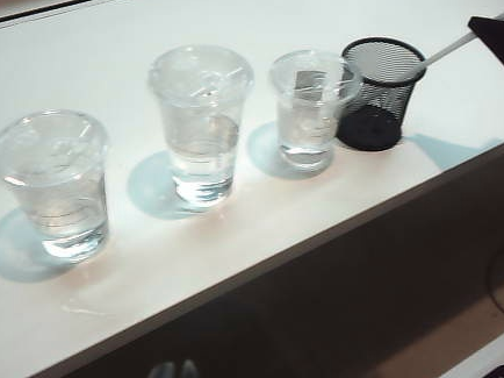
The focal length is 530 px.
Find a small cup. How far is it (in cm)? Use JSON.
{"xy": [47, 156], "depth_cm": 43.6}
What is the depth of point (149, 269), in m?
0.506
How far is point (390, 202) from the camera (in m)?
0.579
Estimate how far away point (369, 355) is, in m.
1.205
